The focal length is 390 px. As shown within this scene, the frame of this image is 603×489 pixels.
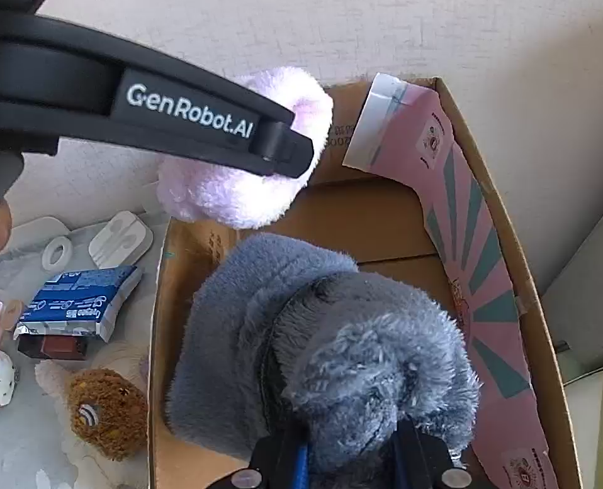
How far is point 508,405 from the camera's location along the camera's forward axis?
148 mm

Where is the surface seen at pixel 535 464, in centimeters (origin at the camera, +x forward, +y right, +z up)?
(11.9, 9.5, -8.8)

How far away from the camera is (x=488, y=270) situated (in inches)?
6.91

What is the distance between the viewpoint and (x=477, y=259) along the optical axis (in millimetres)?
190

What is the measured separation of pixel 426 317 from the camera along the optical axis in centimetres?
10.1

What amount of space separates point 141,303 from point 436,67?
0.285 metres

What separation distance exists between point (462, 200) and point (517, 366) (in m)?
0.098

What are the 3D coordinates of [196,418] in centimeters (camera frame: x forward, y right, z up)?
(13.1, -4.1, -6.3)

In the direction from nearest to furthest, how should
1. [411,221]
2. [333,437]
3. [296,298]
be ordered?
[333,437], [296,298], [411,221]

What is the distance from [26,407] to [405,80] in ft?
1.347

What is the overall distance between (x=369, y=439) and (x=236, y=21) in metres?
0.238

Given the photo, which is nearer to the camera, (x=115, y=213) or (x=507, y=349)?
(x=507, y=349)

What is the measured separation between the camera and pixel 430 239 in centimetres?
27.1

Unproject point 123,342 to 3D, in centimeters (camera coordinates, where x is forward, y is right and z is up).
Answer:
(28.3, -14.4, -7.3)

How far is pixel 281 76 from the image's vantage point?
12.4cm

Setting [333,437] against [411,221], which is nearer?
[333,437]

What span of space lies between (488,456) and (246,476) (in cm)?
15.3

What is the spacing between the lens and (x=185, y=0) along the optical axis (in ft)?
0.661

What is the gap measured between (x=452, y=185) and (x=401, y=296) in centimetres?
13.3

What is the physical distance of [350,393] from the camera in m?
0.090

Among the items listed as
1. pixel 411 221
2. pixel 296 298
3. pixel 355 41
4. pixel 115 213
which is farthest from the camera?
pixel 115 213

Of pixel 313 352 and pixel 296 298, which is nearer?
pixel 313 352

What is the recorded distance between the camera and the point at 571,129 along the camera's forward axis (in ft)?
0.853
